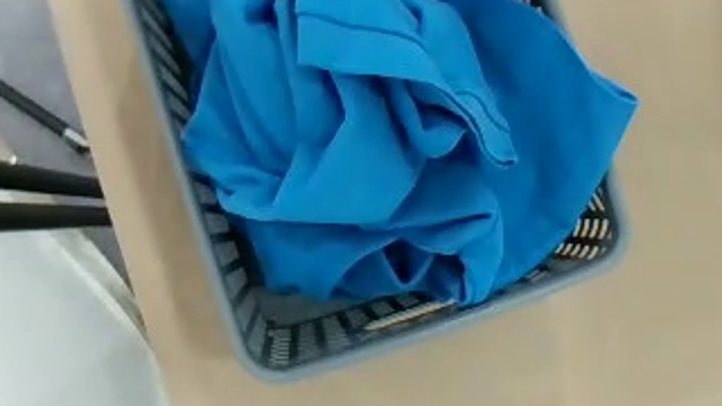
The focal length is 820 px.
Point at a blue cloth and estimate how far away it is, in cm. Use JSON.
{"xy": [400, 127], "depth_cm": 38.0}
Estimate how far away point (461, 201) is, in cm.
40.8
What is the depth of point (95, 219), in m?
0.854
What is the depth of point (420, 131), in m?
0.375
